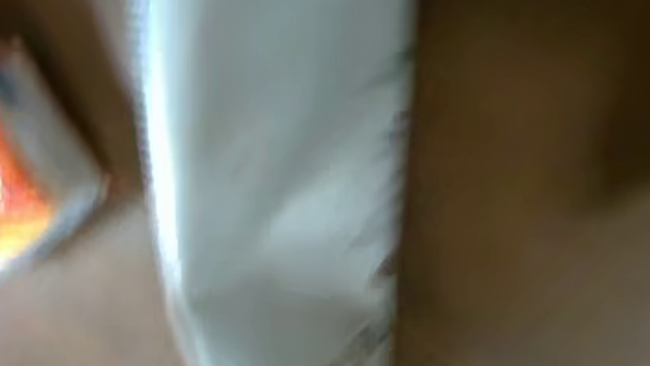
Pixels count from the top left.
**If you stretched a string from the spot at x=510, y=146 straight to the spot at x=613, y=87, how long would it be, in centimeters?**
2.3 cm or so.

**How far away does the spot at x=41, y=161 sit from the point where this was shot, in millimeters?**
About 178 mm.

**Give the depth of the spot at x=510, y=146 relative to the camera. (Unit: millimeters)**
The depth is 121 mm.

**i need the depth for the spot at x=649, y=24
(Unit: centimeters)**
Roughly 10.1 cm.

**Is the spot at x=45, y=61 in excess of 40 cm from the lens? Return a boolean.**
False

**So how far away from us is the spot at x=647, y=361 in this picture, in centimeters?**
11.8 cm.

